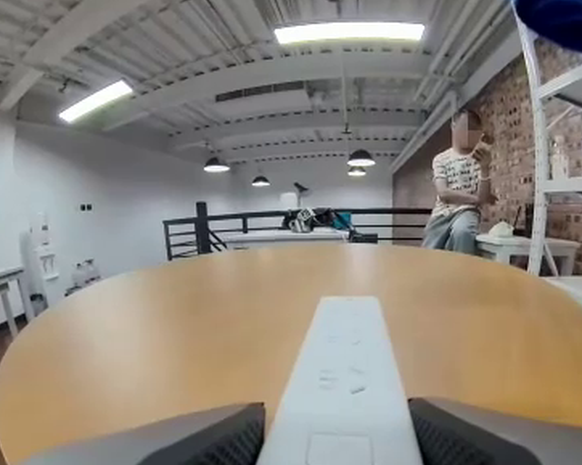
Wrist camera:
1. At what distance from the camera does point (171,235) appear (metres)? Leave out the unit.
3.5
2. Do you think point (375,127) or the strip near (344,395) is closer to the camera?
strip near (344,395)
3. Estimate the distance between the camera and point (550,230). Use metres. Leave out the unit.
1.2
4. In this image, which is closer: point (196,119) or point (299,81)?
point (299,81)
5. Compare the depth of point (430,443) and point (507,219); which is closer to the camera?
point (430,443)
6. If I drew a straight line from point (550,230) to the strip near (344,395), how long would it be (metres)? Leave out the unit.
2.2
